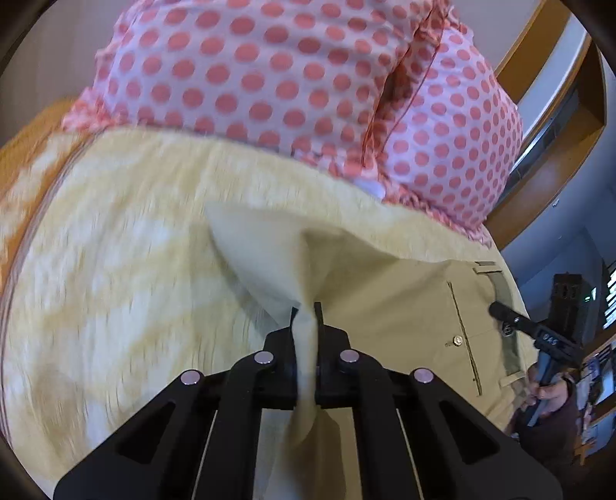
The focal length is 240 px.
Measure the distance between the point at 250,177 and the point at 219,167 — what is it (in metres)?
0.036

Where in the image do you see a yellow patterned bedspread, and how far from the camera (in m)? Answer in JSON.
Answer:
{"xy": [127, 277], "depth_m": 0.126}

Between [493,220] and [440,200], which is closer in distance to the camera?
[440,200]

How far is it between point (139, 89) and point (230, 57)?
0.393ft

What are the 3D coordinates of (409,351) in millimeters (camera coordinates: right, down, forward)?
(83, 82, 167)

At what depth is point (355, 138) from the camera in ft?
1.061

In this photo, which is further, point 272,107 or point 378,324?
point 272,107

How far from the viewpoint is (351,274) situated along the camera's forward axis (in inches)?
6.96

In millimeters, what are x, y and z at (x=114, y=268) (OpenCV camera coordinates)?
(-133, 12, 124)

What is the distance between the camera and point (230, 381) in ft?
0.206

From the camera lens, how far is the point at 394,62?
26.5 cm

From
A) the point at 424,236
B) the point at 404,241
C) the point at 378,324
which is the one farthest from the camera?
the point at 424,236

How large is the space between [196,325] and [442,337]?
0.704 feet

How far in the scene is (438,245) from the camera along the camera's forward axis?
35.7cm

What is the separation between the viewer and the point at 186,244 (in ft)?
0.534

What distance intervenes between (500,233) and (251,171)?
1897 mm

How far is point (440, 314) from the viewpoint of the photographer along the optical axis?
0.696ft

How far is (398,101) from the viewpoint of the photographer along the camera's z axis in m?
0.363
